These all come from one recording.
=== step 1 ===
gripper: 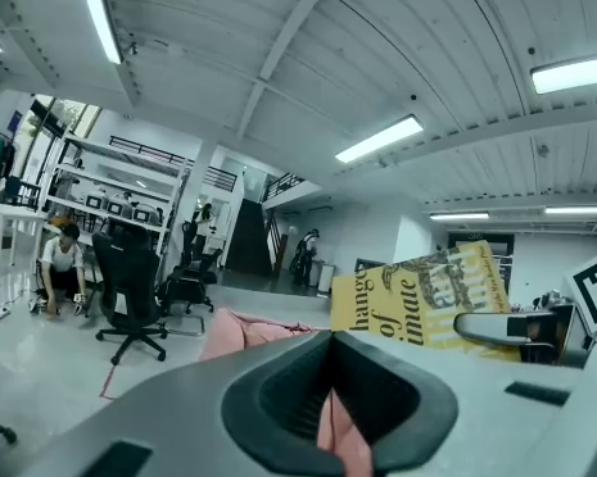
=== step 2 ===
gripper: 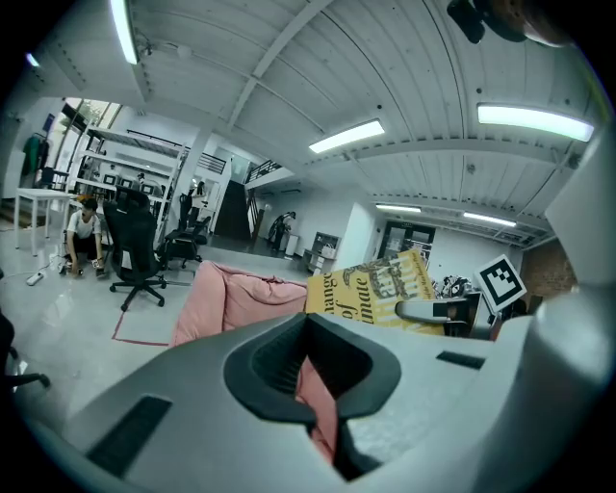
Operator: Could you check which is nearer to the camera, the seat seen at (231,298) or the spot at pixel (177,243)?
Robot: the seat seen at (231,298)
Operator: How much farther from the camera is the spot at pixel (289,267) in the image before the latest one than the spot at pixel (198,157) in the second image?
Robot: 10.8 ft
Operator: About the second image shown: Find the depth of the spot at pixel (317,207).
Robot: ~14.7 ft
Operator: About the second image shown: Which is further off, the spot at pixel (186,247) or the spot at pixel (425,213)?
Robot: the spot at pixel (425,213)
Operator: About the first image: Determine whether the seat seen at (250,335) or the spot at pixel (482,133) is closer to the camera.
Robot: the seat seen at (250,335)
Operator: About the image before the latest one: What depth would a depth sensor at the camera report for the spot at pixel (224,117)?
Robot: ~8.6 ft
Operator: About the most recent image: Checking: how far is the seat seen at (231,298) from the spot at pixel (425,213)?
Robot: ~16.8 ft
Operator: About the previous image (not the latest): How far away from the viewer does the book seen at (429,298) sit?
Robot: ~0.7 ft
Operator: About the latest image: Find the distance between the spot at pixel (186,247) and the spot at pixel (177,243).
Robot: ~0.4 ft
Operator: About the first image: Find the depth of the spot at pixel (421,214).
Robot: ~13.0 ft
